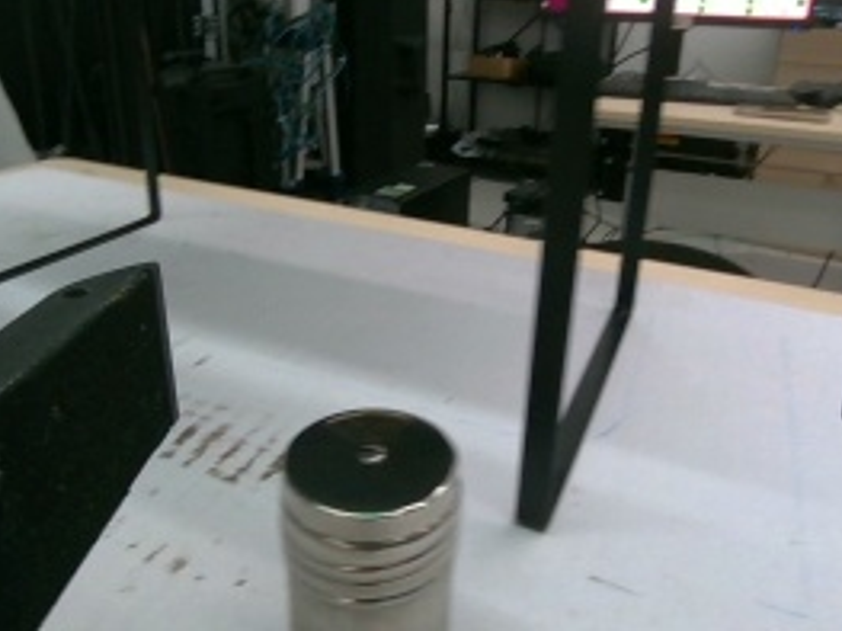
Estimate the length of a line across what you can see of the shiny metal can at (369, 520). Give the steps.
True span ~ 3.7 cm
Opposite edges: (283, 520), (456, 520)
Span in the image = 456 - 283 = 173 px
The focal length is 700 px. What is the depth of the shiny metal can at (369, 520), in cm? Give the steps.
Depth = focal length * true span / span in the image = 700 * 3.7 / 173 = 15.0 cm
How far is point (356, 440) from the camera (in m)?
0.16
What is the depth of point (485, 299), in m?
0.43
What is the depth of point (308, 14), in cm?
241.9
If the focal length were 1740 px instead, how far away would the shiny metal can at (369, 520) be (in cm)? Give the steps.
Depth = focal length * true span / span in the image = 1740 * 3.7 / 173 = 37.2 cm
